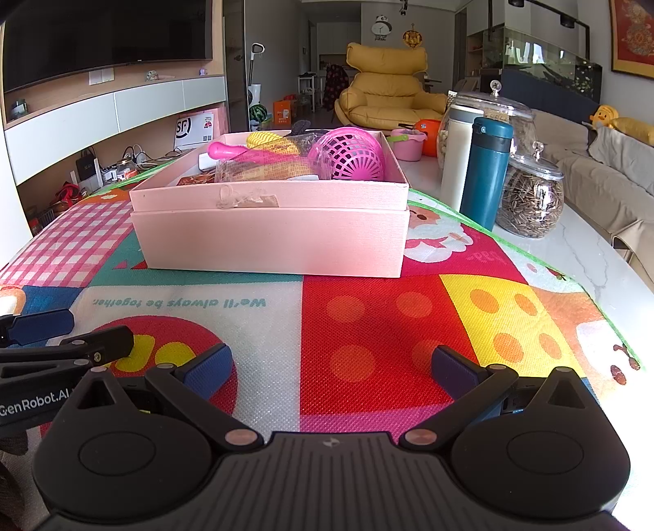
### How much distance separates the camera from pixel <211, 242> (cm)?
About 19.9 cm

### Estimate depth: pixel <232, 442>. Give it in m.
About 0.054 m

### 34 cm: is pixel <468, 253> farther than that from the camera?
No

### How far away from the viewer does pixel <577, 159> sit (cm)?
About 117.9 cm

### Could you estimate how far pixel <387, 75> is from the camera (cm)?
About 195.6 cm

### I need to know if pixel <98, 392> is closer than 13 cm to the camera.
Yes

